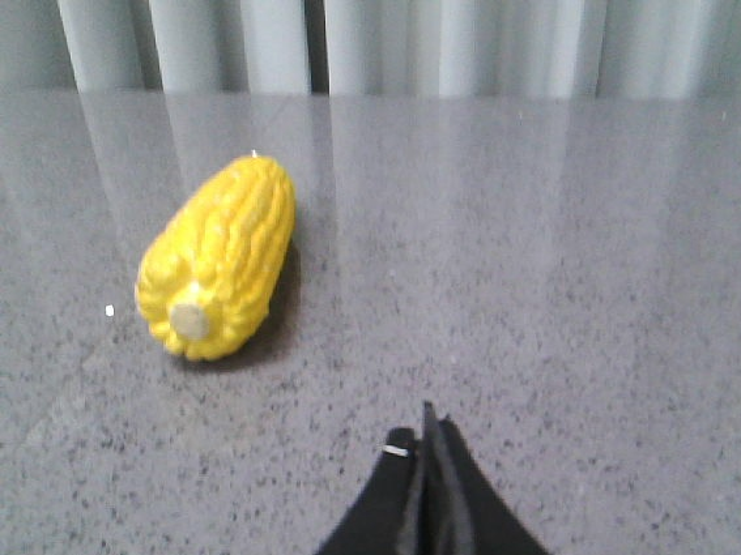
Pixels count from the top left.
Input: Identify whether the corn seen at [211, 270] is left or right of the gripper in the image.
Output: left
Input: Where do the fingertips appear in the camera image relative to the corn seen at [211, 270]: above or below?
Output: below
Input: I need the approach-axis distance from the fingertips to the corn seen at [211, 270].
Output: 5.0 inches
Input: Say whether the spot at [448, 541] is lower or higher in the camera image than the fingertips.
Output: lower
